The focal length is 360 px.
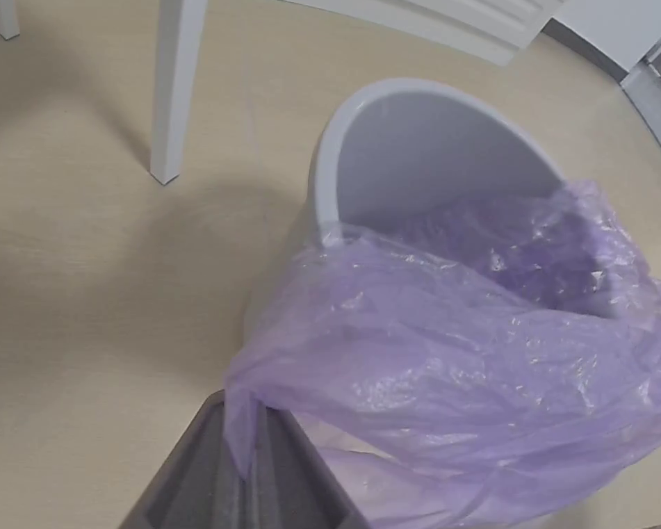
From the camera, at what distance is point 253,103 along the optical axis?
476 mm

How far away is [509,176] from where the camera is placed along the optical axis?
25.9 centimetres

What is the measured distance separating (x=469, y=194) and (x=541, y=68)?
127.6cm

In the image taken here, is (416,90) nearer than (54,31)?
Yes

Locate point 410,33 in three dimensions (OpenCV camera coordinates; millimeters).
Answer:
(222, -550, 785)

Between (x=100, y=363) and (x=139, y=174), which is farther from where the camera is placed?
(x=139, y=174)

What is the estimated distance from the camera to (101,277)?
0.989 feet

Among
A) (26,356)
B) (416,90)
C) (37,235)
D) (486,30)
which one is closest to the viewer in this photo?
(416,90)

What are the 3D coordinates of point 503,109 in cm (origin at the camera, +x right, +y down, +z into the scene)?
(43.7, -35.7, 81.5)

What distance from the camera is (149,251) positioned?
1.095 ft

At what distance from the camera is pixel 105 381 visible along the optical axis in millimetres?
273

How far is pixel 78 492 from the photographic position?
0.230 meters

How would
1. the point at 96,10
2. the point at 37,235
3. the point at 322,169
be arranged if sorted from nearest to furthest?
the point at 322,169
the point at 37,235
the point at 96,10

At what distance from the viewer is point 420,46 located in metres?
0.779

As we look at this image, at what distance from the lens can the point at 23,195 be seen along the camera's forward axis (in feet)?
0.935

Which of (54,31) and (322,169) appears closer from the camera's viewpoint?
(322,169)

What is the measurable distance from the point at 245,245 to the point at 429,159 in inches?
8.54

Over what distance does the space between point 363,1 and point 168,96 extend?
643 millimetres

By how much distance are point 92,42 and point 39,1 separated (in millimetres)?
174

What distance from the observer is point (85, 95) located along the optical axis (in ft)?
1.180

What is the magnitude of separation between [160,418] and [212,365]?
68 millimetres

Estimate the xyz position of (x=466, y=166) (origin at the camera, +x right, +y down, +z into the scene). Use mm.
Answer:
(103, -69, 261)

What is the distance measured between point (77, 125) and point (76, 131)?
1.0 centimetres
